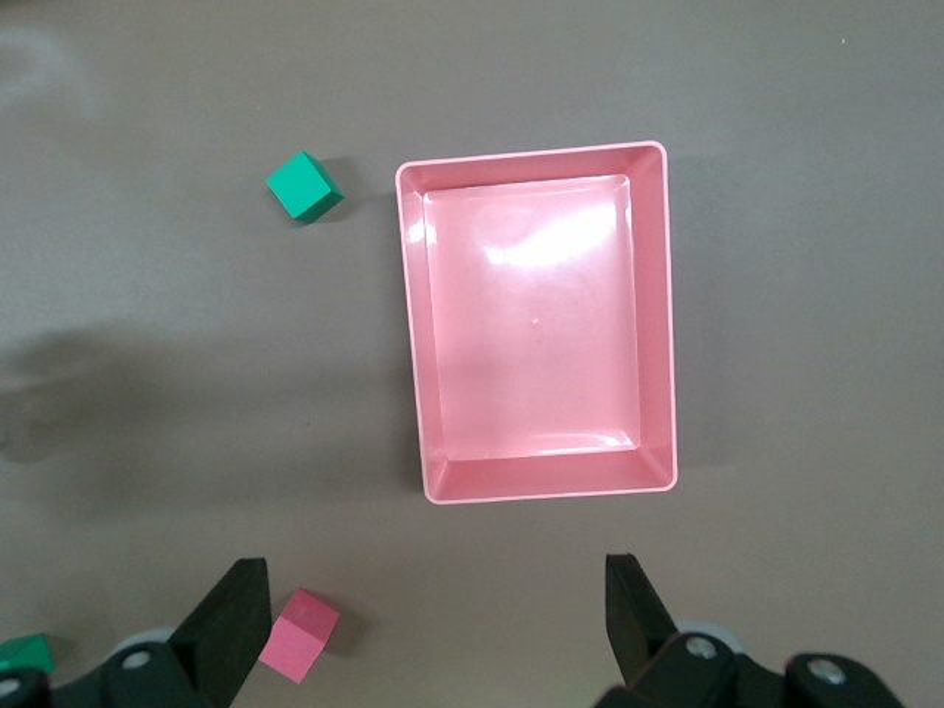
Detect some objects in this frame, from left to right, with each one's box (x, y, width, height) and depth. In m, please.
pink cube: [260, 589, 79, 94]; 0.629 m
green cube: [267, 152, 77, 71]; 0.568 m
pink plastic tray: [397, 142, 280, 361]; 0.615 m

